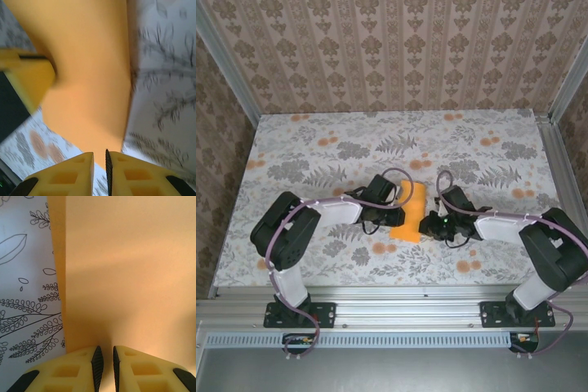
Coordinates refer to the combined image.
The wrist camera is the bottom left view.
Give the depth of the paper @ [133, 277] relative to the camera.

around 9.6 centimeters

Compute the depth of the spot at [141, 278] in camera coordinates.

around 9.8 centimeters

Find the distance between the spot at [103, 330] and the camera.

around 9.2 centimeters

